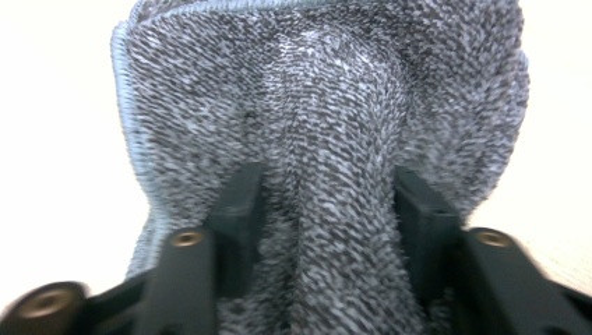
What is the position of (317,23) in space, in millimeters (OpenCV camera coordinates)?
(8, -49, 103)

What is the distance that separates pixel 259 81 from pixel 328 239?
58 mm

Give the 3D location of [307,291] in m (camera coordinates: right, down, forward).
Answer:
(0.003, 0.029, 0.070)

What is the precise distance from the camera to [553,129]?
12.5 centimetres

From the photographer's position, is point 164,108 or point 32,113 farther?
point 32,113

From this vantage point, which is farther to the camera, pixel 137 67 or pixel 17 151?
pixel 17 151

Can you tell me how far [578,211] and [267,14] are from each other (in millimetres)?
135

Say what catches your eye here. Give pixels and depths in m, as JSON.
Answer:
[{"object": "cloth", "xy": [328, 105], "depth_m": 0.089}]

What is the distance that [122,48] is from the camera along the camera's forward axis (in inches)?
3.80

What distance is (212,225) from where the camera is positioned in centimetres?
7.1

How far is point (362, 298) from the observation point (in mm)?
68

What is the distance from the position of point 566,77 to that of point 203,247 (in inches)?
6.54

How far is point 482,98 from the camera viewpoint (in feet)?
0.320

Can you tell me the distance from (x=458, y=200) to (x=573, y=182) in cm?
6.3

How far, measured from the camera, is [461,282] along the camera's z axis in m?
0.064

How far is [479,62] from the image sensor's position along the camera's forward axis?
0.097m

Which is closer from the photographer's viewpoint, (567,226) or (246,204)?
(246,204)

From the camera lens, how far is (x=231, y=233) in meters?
0.071
